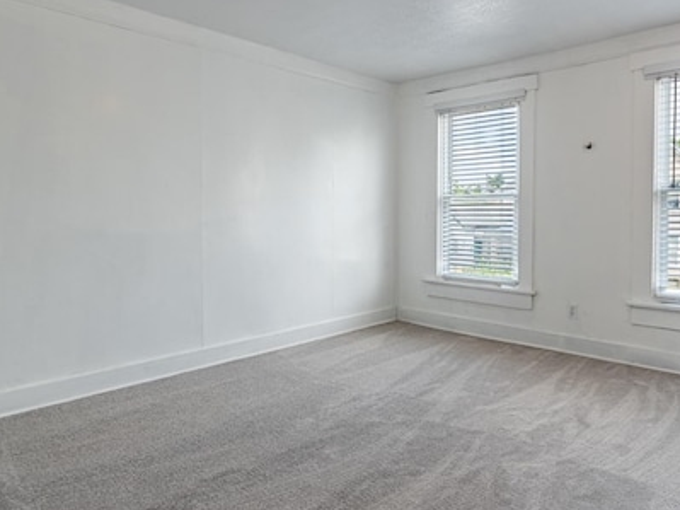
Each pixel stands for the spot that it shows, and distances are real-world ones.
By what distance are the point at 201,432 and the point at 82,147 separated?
1.96m

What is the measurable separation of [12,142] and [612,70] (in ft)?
13.8

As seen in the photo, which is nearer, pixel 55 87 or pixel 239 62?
pixel 55 87

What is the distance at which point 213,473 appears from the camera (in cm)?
248

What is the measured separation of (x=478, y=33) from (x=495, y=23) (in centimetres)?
23

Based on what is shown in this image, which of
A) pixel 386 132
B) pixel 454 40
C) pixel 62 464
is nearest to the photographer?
pixel 62 464

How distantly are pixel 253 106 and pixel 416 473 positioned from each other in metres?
3.12

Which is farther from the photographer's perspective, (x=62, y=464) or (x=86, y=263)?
(x=86, y=263)

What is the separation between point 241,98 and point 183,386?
88.5 inches

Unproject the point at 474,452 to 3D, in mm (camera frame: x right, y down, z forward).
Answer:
(686, 982, 2504)

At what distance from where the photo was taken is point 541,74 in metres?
4.14

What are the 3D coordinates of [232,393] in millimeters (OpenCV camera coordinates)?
(-687, 907, 3522)

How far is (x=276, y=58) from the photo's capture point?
433cm

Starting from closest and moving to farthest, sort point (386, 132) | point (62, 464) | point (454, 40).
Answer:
1. point (62, 464)
2. point (454, 40)
3. point (386, 132)

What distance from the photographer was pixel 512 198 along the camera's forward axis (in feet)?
14.8

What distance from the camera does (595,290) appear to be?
3934mm

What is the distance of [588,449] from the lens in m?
2.46

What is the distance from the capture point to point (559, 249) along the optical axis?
4.14m

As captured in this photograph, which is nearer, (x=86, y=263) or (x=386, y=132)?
(x=86, y=263)

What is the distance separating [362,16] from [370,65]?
1233 millimetres

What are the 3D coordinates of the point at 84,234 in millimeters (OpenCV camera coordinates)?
(-1625, -147, 3484)

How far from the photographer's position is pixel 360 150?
511cm

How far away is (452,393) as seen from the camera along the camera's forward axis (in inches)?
131
